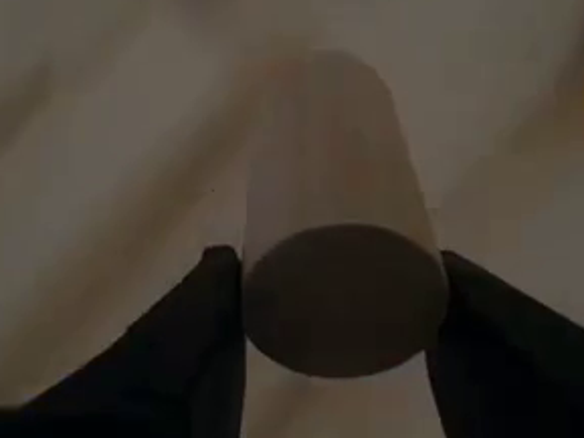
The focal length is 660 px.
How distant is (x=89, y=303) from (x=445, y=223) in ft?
0.434

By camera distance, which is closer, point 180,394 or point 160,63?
point 180,394

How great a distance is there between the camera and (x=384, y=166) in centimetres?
10.1

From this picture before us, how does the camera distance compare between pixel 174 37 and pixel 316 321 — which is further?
pixel 174 37

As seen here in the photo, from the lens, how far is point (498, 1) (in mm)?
250

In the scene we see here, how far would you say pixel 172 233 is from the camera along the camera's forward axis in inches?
9.41

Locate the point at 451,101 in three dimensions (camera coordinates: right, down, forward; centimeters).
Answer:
(6.0, -4.4, 24.6)

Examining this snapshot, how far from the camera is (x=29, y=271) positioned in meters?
0.236

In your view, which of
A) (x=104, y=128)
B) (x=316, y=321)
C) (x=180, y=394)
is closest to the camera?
(x=180, y=394)

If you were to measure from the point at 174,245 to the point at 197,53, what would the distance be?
0.238ft

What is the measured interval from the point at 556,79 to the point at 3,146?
0.210 meters

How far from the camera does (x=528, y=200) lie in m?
0.244

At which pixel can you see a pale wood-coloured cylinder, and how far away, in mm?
(330, 148), 104 mm

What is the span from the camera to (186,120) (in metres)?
0.242

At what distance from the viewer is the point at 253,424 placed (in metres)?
0.235

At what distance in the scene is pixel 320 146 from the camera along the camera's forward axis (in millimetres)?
105

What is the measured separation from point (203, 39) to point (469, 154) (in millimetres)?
109

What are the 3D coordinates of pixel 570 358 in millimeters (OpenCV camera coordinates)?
(30, 15, 71)
